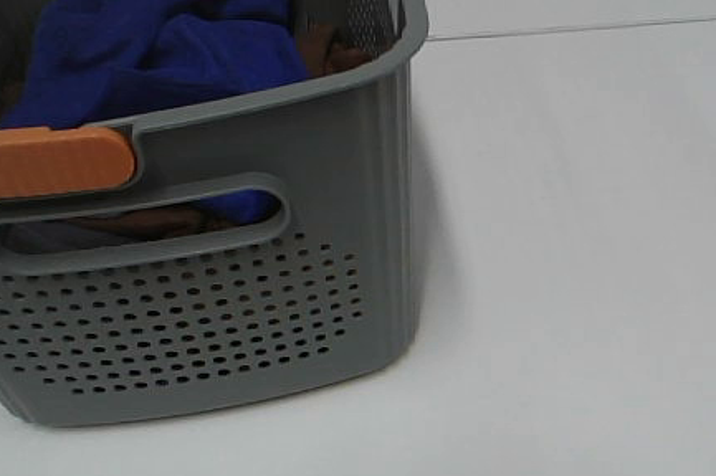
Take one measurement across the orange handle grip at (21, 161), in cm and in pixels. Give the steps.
Physical size ≈ 2.4 cm
Edges: (20, 130), (24, 197)
Size in pixels = √((24 − 20)² + (197 − 130)²) = 67 px
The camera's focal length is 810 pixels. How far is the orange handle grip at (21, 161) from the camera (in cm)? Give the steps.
Depth = focal length × physical size / size in pixels = 810 × 2.4 / 67 = 29.0 cm
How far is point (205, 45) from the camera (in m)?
0.526
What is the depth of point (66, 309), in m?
0.365
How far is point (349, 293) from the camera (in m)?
0.400
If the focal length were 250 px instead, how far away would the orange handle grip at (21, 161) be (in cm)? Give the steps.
Depth = focal length × physical size / size in pixels = 250 × 2.4 / 67 = 9.0 cm
